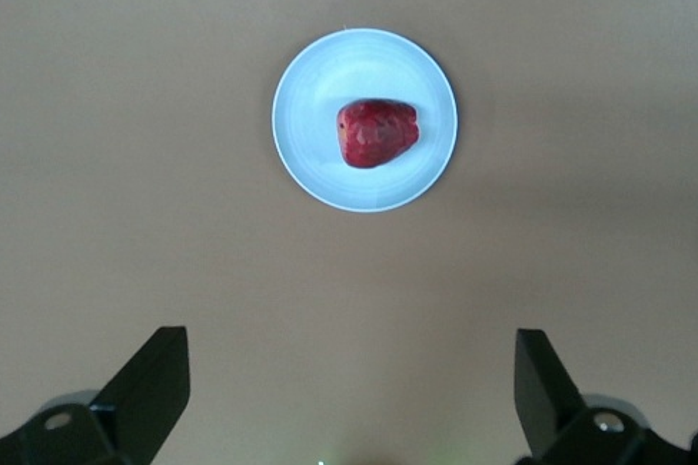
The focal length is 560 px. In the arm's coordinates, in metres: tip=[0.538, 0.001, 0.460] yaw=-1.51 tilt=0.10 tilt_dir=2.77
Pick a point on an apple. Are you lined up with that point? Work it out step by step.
Apple: at (376, 128)
Spot straight below the gripper: (392, 143)
Error right in the picture ≈ -0.015 m
Error up in the picture ≈ 0.017 m
Picture right, in the arm's axes = (cos(yaw), sin(yaw)) = (cos(-1.51), sin(-1.51)) = (0.061, -0.998)
Picture up, in the arm's axes = (-sin(yaw), cos(yaw)) = (0.998, 0.061)
Move = error right × picture right + error up × picture up = -0.015 × (0.061, -0.998) + 0.017 × (0.998, 0.061) = (0.016, 0.016) m
Target = tip + move = (0.538, 0.001) + (0.016, 0.016) = (0.554, 0.017) m
Length of the move = √(0.016² + 0.016²) = 0.023 m
Lined up (within 0.02 m)? 0.023 ≥ 0.02, so no
